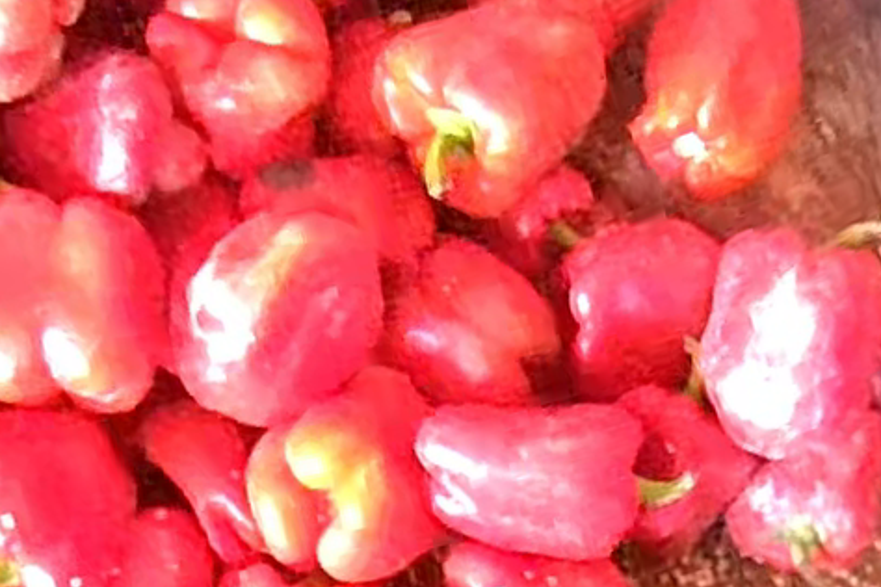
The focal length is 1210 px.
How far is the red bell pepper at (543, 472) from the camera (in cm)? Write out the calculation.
Edges: (414, 452), (639, 452)
True size ~ 11.1 cm
Size in the image = 639 - 414 = 225 px
Distance from the camera = focal length * true size / size in the image = 1210 * 11.1 / 225 = 59.7 cm
